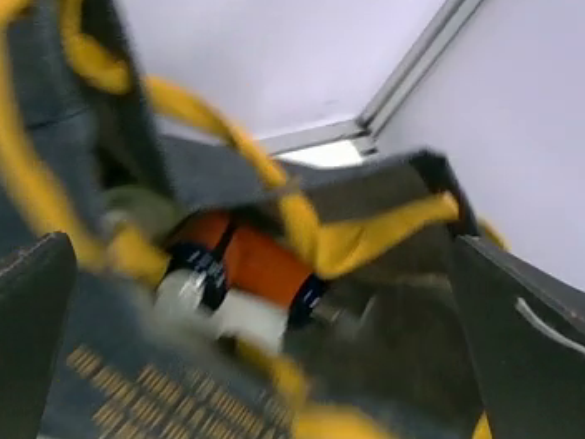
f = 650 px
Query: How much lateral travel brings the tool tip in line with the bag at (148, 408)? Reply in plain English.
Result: Probably 8.1 centimetres left.
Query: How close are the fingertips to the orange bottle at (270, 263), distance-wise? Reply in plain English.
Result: roughly 39.8 centimetres
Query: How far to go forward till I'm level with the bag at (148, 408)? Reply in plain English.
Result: The bag at (148, 408) is 7.3 centimetres ahead.
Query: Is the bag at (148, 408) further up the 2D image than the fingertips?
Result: No.
